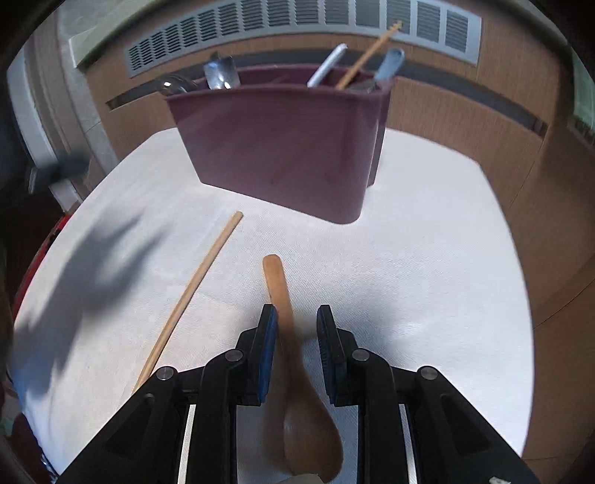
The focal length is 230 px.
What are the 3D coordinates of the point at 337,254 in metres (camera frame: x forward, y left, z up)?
(0.159, -0.029, -0.001)

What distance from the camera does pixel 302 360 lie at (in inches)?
4.64

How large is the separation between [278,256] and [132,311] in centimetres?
12.2

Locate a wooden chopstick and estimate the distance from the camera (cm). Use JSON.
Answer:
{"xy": [193, 290], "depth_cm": 14.8}

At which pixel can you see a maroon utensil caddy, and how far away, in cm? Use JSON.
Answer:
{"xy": [282, 149], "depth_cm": 14.1}

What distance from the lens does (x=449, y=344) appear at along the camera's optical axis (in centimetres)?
11.3

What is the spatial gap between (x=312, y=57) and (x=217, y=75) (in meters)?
0.143

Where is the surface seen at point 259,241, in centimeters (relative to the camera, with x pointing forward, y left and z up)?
(17.1, 2.8, 0.8)

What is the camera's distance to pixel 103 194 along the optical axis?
0.248 m

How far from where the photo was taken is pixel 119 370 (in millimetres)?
111

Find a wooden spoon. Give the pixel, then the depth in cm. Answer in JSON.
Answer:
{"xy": [293, 354], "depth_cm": 12.0}

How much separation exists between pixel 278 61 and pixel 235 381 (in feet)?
1.159

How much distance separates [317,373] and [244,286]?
0.241ft

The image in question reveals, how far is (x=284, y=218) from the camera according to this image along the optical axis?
0.601 feet

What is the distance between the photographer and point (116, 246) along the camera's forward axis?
181 mm

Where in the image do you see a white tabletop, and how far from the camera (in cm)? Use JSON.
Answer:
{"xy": [428, 261], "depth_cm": 15.1}

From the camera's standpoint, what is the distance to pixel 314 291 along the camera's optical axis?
0.144 m

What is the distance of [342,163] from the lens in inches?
5.10

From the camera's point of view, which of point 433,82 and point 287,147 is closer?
point 287,147

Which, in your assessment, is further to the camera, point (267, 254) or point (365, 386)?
point (267, 254)

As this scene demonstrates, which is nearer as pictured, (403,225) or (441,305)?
(441,305)
